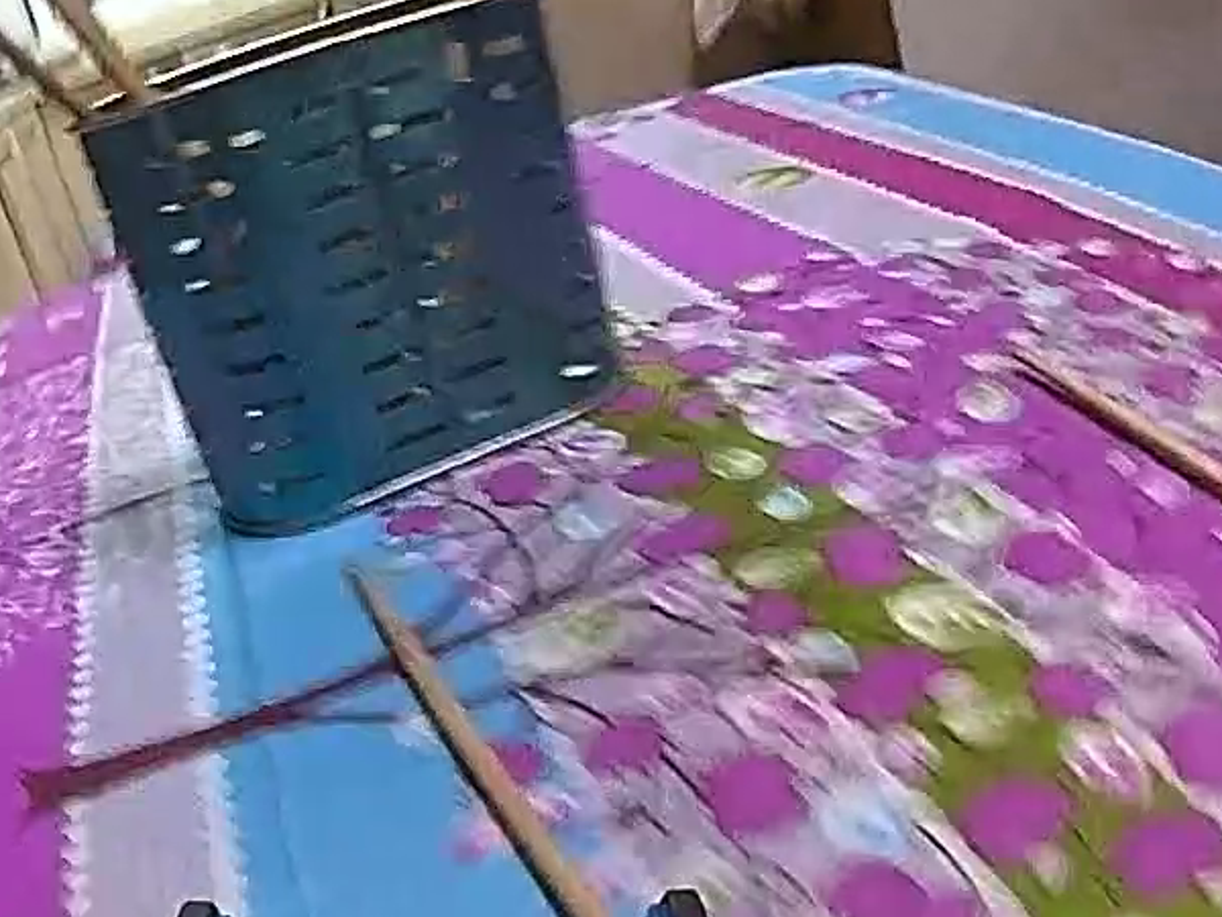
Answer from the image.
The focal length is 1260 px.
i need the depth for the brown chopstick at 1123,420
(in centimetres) 31.2 cm
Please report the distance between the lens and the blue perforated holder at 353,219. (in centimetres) 35.4 cm
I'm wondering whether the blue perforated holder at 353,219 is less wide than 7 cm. No
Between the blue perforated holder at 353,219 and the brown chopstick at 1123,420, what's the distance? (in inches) 9.0 in
